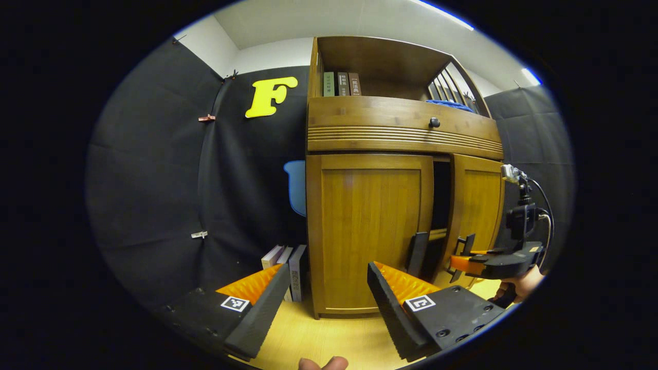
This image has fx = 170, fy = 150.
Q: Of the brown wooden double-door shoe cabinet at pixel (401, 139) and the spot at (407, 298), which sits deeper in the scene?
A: Probably the brown wooden double-door shoe cabinet at pixel (401, 139).
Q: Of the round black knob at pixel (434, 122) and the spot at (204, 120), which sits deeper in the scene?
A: Probably the spot at (204, 120).
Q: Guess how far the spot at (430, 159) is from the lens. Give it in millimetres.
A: Somewhere near 310 millimetres.
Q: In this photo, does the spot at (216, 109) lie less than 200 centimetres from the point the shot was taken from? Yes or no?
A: yes
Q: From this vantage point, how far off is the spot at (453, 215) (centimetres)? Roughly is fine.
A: Approximately 28 centimetres.
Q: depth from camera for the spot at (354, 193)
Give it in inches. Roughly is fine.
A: Depth: 13 inches.
